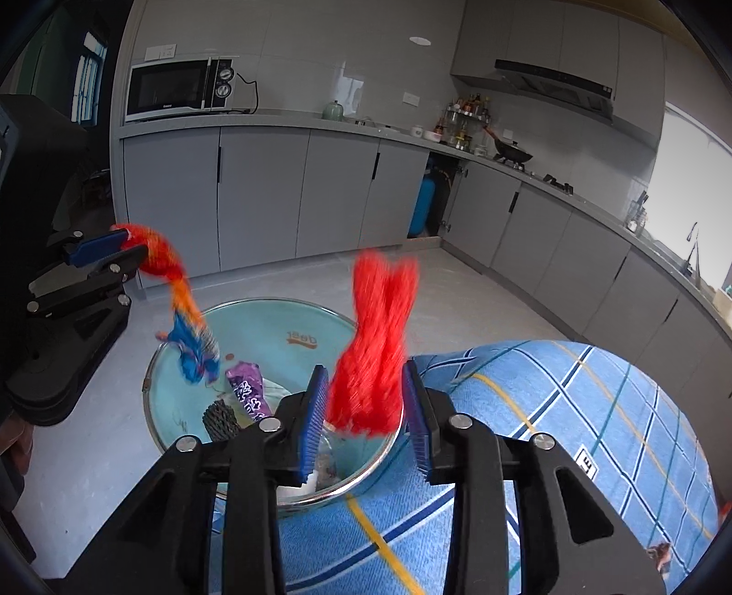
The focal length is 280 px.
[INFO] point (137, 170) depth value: 70.0 centimetres
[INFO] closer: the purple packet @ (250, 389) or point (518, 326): The purple packet @ (250, 389)
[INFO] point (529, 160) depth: 179.5 centimetres
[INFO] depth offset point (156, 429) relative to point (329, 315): -15.4 centimetres
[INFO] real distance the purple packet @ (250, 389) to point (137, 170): 99.7 centimetres
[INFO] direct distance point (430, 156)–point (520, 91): 115.9 centimetres
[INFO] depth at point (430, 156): 171.8 centimetres
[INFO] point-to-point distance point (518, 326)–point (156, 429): 167.3 centimetres
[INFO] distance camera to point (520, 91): 159.6 centimetres
